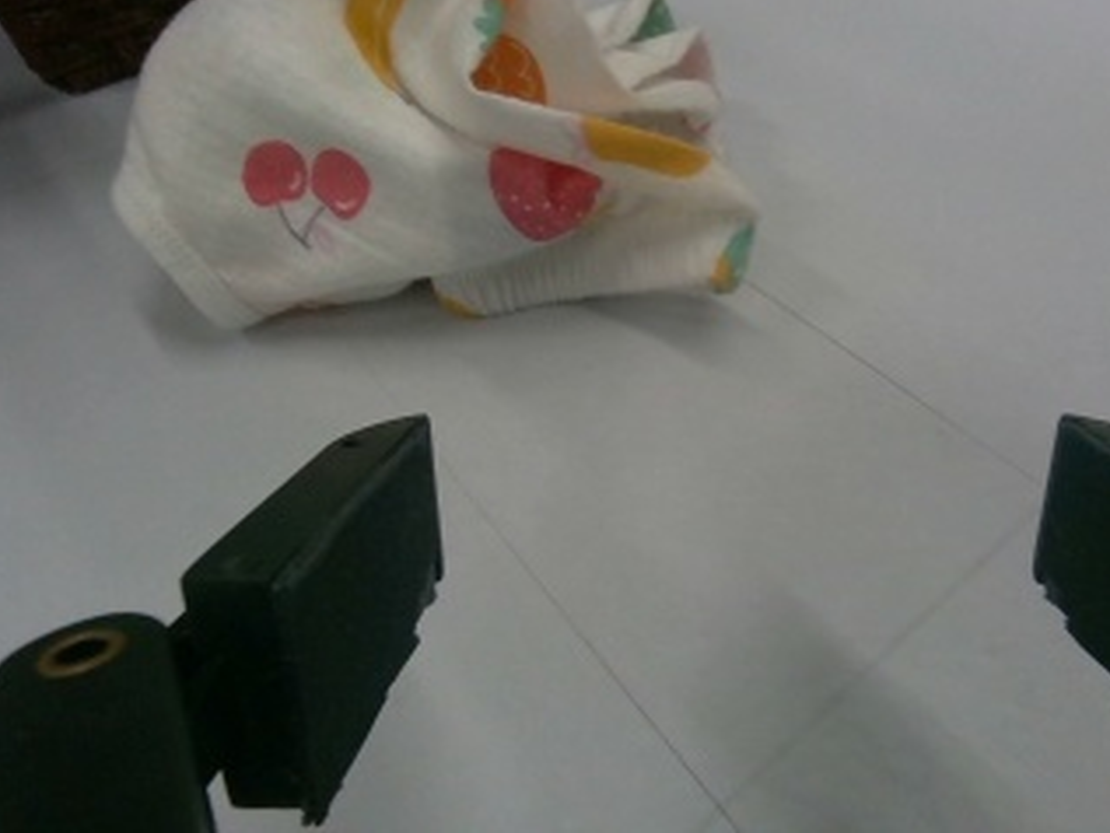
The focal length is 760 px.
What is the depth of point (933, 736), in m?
0.132
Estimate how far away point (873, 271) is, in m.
0.208
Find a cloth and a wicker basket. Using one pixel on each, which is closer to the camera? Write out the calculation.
Cloth: pixel (386, 141), depth ≈ 16.7 cm
Wicker basket: pixel (82, 36), depth ≈ 29.2 cm
Compare the depths: 16.7 < 29.2
Closer to the camera: cloth
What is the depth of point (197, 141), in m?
0.170
